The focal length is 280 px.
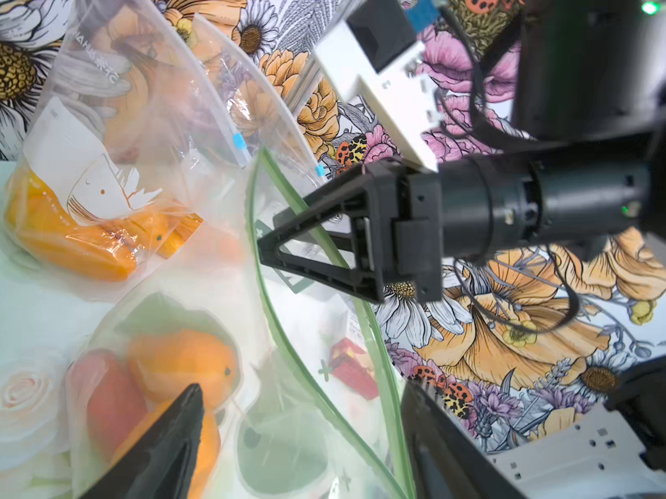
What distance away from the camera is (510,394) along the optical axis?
2.280ft

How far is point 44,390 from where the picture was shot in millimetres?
265

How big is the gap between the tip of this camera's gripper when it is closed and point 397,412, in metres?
0.125

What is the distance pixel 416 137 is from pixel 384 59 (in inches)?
1.51

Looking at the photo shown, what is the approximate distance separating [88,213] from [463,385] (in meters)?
0.817

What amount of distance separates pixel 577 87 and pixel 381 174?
9.2 cm

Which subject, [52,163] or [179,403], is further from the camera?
[52,163]

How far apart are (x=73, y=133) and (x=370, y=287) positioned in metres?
0.348

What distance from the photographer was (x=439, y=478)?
82mm

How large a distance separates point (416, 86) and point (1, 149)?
1.850 ft

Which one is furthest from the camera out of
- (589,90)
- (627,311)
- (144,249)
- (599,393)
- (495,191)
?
(599,393)

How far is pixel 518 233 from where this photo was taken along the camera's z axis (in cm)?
17.6

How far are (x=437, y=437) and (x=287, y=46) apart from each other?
70.9 cm

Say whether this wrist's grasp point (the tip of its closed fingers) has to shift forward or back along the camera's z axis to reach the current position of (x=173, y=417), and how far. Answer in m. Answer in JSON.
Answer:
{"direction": "back", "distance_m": 0.022}

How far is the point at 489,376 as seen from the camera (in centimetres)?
70.6

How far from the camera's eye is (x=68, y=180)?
0.917ft

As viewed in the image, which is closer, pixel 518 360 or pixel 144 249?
pixel 144 249

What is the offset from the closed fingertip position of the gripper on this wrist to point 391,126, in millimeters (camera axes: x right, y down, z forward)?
(39, -108, 50)

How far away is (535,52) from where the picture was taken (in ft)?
0.472

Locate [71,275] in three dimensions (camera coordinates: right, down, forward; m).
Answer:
(-0.348, 0.033, 0.340)

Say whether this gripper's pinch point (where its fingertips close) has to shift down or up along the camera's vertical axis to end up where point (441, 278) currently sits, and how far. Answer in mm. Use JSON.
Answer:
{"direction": "up", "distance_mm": 33}

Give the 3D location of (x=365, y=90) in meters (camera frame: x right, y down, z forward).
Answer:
(0.016, -0.076, 0.142)

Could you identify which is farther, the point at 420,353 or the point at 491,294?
the point at 420,353

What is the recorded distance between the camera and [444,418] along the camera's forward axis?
0.080 metres

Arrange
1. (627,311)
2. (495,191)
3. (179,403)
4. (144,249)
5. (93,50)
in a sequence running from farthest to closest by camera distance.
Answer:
(627,311), (144,249), (93,50), (495,191), (179,403)

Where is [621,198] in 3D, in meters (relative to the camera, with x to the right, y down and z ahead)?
(0.153, -0.026, 0.165)

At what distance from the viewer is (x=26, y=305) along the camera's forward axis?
0.293m
